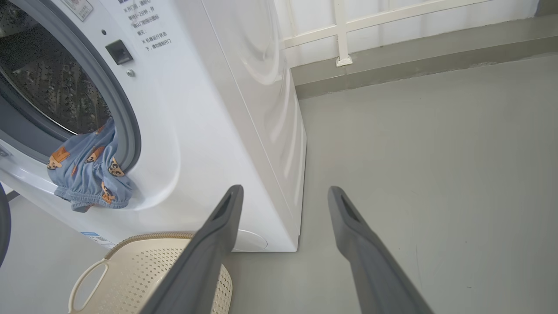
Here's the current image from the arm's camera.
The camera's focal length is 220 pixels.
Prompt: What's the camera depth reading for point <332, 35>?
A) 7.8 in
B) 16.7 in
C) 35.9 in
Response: C) 35.9 in

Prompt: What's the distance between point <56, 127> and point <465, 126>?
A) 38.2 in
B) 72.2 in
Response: A) 38.2 in

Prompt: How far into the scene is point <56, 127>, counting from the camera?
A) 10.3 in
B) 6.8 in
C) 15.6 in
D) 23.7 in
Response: C) 15.6 in

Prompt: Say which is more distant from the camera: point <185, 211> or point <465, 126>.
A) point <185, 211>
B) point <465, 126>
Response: B) point <465, 126>

